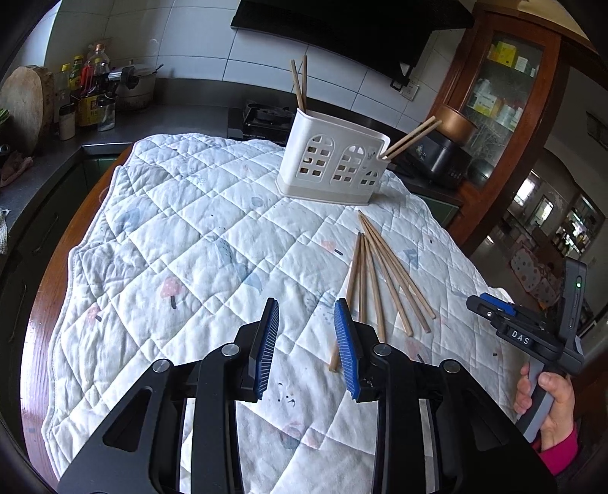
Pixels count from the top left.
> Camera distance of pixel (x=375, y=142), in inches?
14.1 inches.
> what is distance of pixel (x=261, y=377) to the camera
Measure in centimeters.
7.2 centimeters.
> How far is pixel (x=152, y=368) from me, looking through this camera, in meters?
0.061 meters.
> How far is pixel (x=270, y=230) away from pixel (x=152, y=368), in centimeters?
25.9 centimeters.
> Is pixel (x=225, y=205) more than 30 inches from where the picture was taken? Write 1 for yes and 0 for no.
0
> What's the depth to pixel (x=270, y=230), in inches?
12.3 inches.
